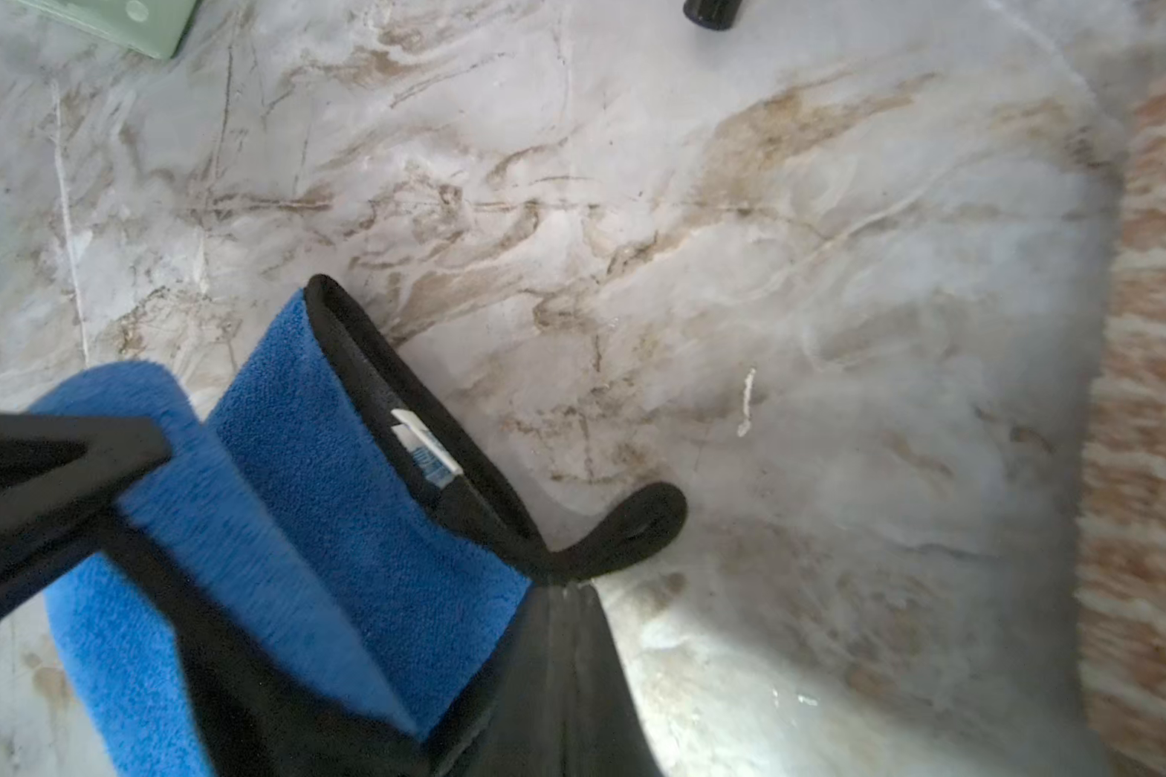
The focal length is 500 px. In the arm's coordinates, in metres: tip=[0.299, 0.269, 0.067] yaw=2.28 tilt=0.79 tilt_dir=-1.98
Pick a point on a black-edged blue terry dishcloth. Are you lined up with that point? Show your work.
Black-edged blue terry dishcloth: pixel (192, 503)
Where the gripper would land if lowered straight down: (634, 566)
Gap right in the picture ≈ -0.079 m
Gap up in the picture ≈ 0.017 m
Picture right, in the arm's axes = (cos(yaw), sin(yaw)) = (cos(2.28), sin(2.28)) = (-0.651, 0.759)
Picture up, in the arm's axes = (-sin(yaw), cos(yaw)) = (-0.759, -0.651)
Move = gap right × picture right + gap up × picture up = -0.079 × (-0.651, 0.759) + 0.017 × (-0.759, -0.651) = (0.039, -0.071) m
Target = tip + move = (0.299, 0.269) + (0.039, -0.071) = (0.338, 0.198) m
Length of the move = √(0.039² + (-0.071)²) = 0.081 m
Lined up (within 0.02 m)? 0.081 ≥ 0.02, so no
